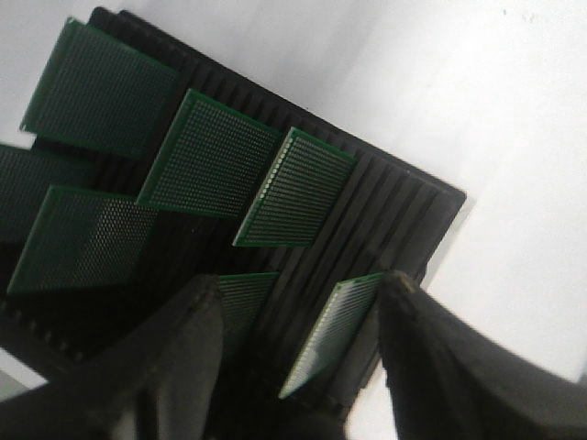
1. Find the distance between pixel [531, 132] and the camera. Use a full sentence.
Pixel [531, 132] has a depth from the camera of 28.0 cm.
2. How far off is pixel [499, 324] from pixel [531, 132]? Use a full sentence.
The real-world distance between pixel [531, 132] and pixel [499, 324] is approximately 12.0 cm.
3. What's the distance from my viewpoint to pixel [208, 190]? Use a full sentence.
From the viewpoint of this photo, pixel [208, 190] is 24.7 cm away.
